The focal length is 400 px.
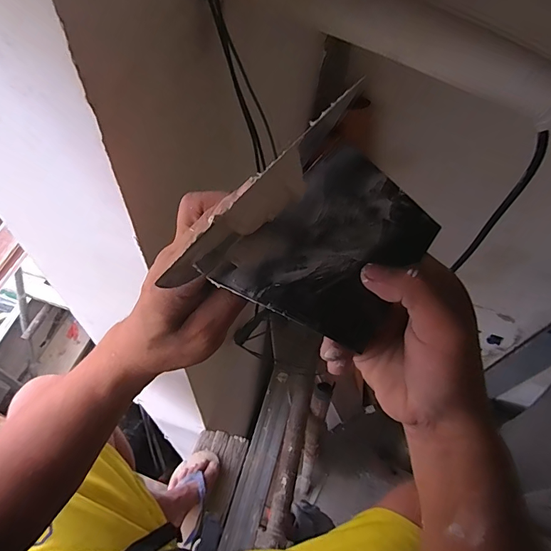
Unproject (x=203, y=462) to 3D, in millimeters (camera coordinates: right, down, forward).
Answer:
(-179, 463, 999)

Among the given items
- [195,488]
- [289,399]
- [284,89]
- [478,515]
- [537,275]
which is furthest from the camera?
[537,275]

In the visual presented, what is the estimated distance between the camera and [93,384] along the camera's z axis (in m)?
0.29

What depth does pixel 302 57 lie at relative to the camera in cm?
114.2

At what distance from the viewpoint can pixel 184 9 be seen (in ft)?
1.16

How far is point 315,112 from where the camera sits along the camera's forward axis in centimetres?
134.0

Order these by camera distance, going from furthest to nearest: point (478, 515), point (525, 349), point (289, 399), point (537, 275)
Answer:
point (525, 349) > point (537, 275) > point (289, 399) > point (478, 515)

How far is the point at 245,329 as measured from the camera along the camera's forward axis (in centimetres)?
101.3

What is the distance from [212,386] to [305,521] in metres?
0.44

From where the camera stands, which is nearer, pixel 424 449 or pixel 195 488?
pixel 424 449

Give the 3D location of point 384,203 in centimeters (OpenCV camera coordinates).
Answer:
(7.5, -4.9, 27.8)

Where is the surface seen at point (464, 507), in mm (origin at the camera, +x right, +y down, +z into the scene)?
(123, 151, 263)

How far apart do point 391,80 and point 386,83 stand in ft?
0.06

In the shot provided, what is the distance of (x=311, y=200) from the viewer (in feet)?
0.88

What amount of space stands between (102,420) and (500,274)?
2.06 m

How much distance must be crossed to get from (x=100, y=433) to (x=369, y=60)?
4.192 ft

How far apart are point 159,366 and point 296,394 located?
88.0 cm

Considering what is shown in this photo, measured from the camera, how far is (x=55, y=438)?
29.2cm

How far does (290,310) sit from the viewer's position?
0.23 m

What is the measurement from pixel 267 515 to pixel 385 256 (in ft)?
2.97

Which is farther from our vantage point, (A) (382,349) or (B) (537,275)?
(B) (537,275)

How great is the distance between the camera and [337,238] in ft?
0.85

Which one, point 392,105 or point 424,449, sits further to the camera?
point 392,105
